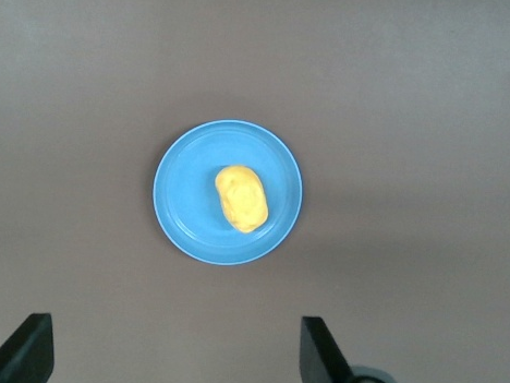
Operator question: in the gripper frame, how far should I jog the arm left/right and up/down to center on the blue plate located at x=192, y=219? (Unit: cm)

Move 0.8 centimeters left and 5.4 centimeters down.

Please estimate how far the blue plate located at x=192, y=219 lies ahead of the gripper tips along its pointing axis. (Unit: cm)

Around 41.4 centimeters forward.

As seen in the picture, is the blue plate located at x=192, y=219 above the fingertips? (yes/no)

Yes.

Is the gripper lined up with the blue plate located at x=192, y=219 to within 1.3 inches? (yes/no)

no

